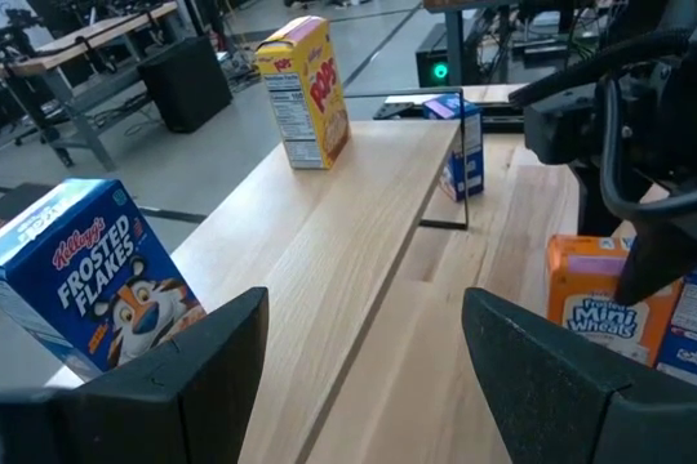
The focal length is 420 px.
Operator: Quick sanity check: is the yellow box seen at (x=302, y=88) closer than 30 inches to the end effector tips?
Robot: yes
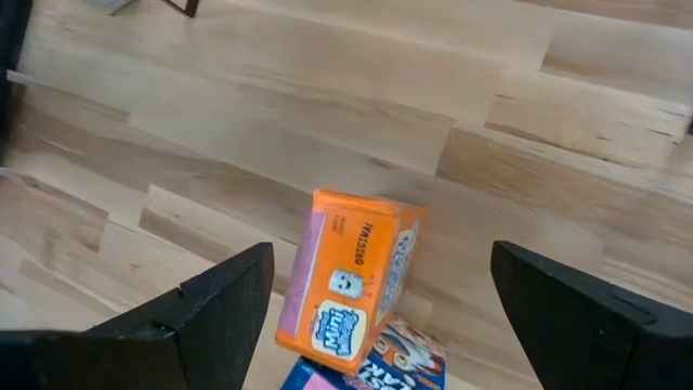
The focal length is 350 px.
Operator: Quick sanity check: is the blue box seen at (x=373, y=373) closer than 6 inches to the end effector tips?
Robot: yes
